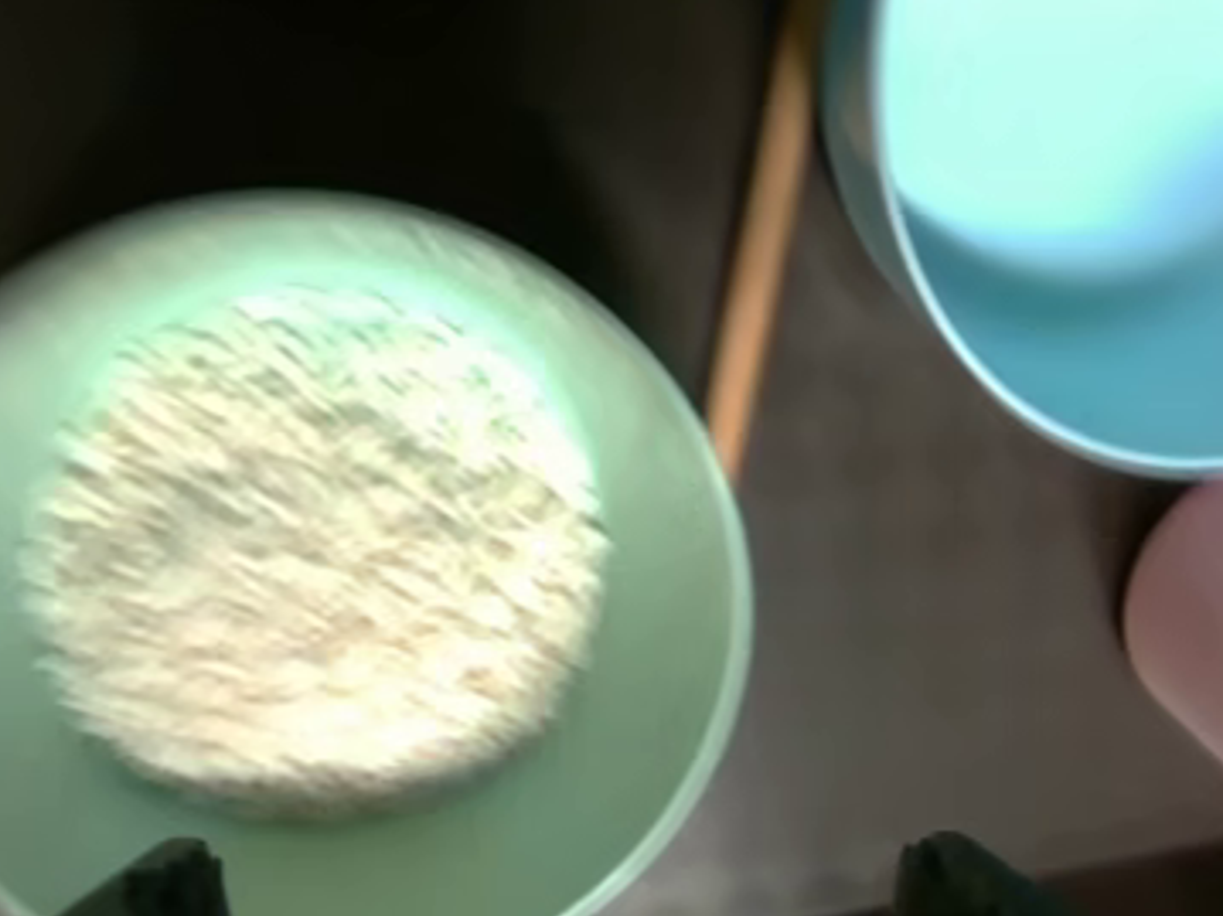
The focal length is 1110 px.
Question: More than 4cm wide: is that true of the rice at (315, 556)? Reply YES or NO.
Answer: YES.

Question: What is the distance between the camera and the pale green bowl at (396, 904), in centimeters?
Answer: I'd estimate 17.8cm.

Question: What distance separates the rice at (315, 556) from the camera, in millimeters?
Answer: About 192mm from the camera.

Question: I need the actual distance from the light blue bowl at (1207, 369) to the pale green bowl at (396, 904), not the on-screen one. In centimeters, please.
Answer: ~15.7cm

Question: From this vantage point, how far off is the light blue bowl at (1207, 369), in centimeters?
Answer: About 17.8cm.

